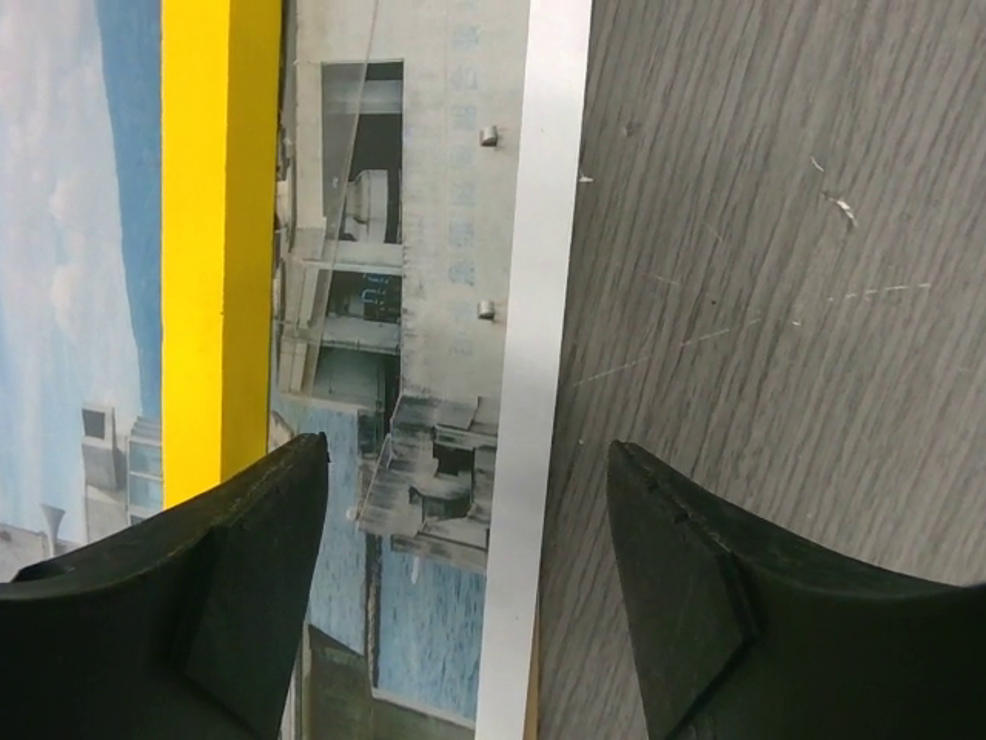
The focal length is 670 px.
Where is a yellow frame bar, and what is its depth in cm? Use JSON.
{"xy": [221, 53], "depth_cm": 15.2}
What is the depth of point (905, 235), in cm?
13.8
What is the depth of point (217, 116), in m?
0.154
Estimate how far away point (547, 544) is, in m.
0.176
